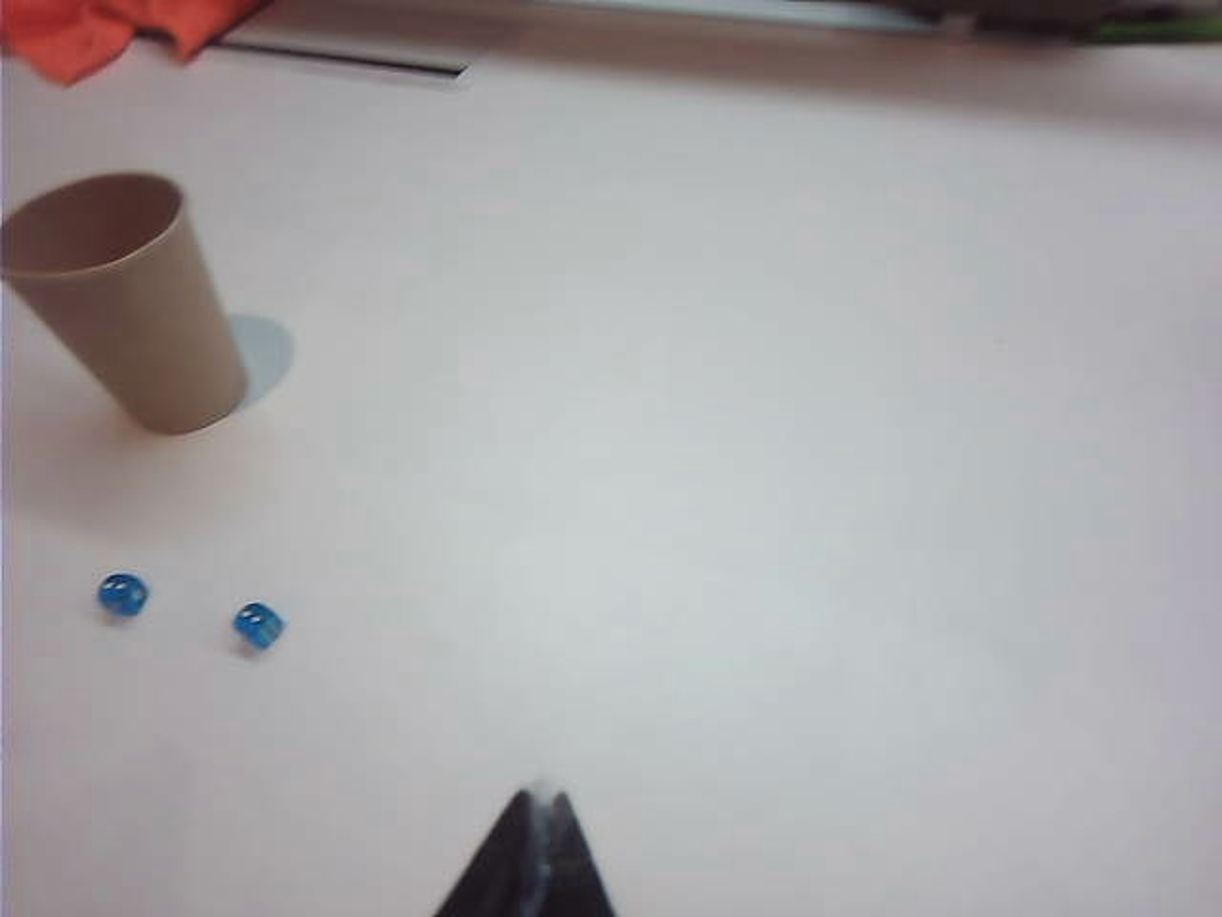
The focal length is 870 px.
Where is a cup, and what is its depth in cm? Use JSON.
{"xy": [125, 302], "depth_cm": 32.7}
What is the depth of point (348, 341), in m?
0.422
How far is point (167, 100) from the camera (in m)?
0.611
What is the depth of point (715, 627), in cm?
30.4
